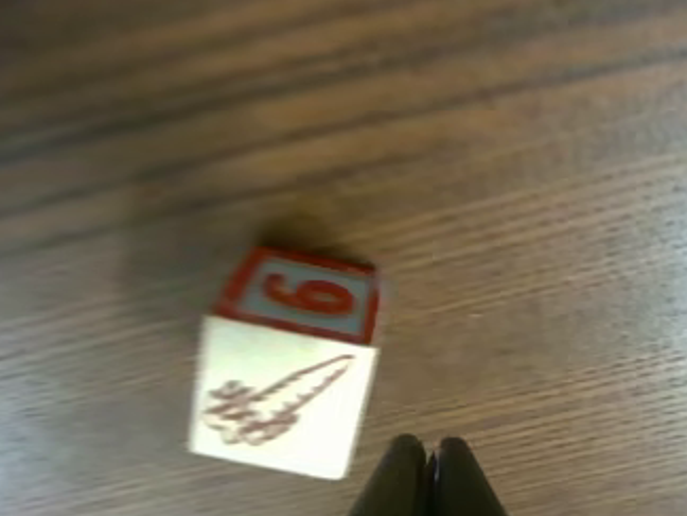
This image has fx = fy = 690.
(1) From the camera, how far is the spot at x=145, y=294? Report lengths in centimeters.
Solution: The camera is 15.8 centimeters from the spot at x=145, y=294.
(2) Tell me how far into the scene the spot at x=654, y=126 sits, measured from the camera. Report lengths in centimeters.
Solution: Looks like 12.9 centimeters.
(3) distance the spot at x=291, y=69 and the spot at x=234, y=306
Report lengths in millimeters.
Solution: 47 millimeters or so.
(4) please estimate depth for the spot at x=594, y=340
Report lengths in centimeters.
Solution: 15.0 centimeters or so.
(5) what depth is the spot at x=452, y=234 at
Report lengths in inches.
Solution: Around 5.7 inches.
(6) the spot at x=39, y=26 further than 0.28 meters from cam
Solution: No
